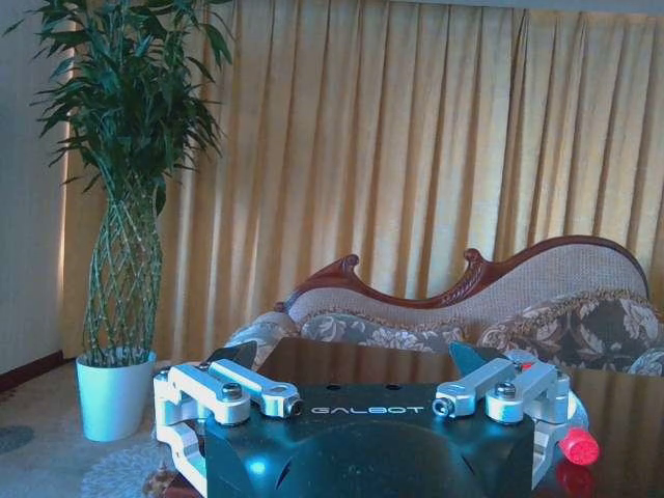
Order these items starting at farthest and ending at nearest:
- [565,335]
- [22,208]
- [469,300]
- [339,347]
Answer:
[22,208] → [469,300] → [565,335] → [339,347]

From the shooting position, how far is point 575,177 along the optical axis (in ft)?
7.856

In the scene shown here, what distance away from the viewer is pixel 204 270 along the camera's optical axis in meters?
2.504

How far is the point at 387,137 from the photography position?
7.903 feet

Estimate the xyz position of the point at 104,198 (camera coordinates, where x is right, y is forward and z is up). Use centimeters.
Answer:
(-136.2, 241.5, 32.7)

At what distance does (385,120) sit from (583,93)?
1.162 metres

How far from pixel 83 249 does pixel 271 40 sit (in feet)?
5.606

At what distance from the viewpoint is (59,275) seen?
251.3cm

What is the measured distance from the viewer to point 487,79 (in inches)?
92.72

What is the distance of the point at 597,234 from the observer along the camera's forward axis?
93.57 inches

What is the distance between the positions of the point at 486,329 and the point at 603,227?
1.251 metres

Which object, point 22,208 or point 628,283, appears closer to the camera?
point 628,283

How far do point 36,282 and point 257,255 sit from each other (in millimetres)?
1277

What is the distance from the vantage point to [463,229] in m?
2.408

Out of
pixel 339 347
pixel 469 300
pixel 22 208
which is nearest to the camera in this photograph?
pixel 339 347

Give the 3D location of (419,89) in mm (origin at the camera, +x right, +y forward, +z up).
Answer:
(503, 2384, 959)

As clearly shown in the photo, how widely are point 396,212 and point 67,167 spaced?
2.011 m

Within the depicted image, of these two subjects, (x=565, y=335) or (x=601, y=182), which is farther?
(x=601, y=182)

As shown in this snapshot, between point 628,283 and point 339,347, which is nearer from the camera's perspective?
point 339,347

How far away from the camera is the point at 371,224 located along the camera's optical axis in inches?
96.49

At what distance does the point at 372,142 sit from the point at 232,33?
105.8 cm

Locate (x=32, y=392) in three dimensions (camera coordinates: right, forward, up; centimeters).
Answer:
(-162.3, 218.7, -75.1)

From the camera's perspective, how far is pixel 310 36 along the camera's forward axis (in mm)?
2404
